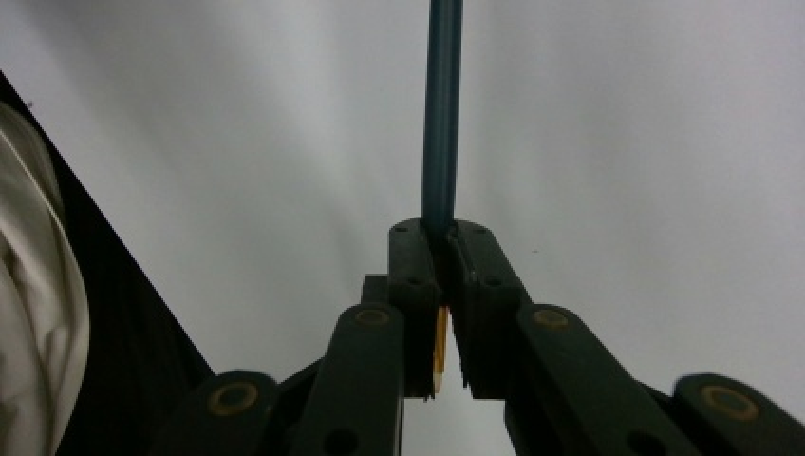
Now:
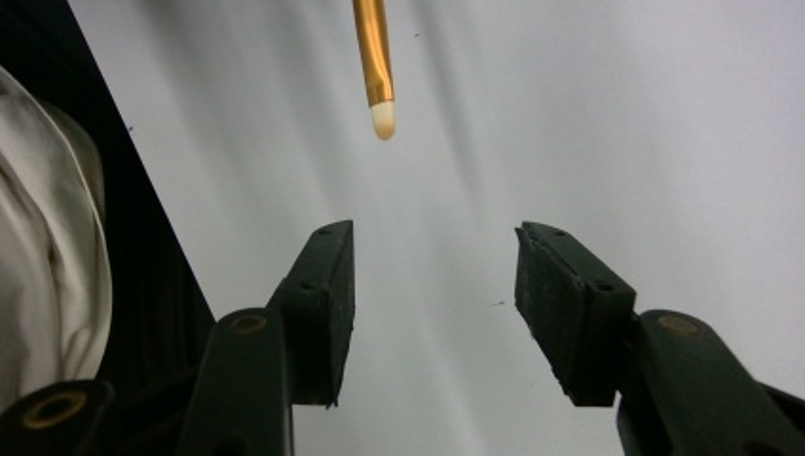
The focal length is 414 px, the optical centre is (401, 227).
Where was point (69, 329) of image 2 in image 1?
[42, 329]
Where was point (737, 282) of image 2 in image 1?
[761, 216]
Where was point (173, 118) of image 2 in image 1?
[76, 89]
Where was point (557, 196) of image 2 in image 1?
[537, 135]
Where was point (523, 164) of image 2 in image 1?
[493, 100]
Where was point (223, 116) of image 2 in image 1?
[132, 81]
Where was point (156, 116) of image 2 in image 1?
[55, 89]
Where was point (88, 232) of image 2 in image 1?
[43, 228]
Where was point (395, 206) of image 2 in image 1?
[348, 166]
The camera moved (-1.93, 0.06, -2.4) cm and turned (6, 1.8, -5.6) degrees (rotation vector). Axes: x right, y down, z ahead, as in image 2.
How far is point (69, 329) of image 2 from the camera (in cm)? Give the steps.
Match in image 1: (42, 329)
Lens distortion: small
Without the rotation = (42, 329) rotated by (-6, -1.8, 5.6) degrees = (-3, 341)
Disparity in x = -3 - 69 = -72 px
Pixels from centre = -3 - 401 = -404 px
Depth = (focal length · move right - pixels from centre · move ahead) / disparity = (414 · (-1.93) - (-404) · (-2.4)) / (-72) = (-799.02 - 969.6) / (-72) = -1768.62 / (-72) = 24.6 cm
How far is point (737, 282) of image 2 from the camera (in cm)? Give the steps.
Match in image 1: (761, 216)
Lens distortion: small
Without the rotation = (761, 216) rotated by (-6, -1.8, 5.6) degrees = (738, 293)
Disparity in y = 293 - 282 = 11 px
Pixels from centre = 293 - 227 = 66 px
Depth = (focal length · move down - pixels from centre · move ahead) / disparity = (414 · 0.06 - 66 · (-2.4)) / 11 = (24.84 - (-158.4)) / 11 = 183.24 / 11 = 16.7 cm
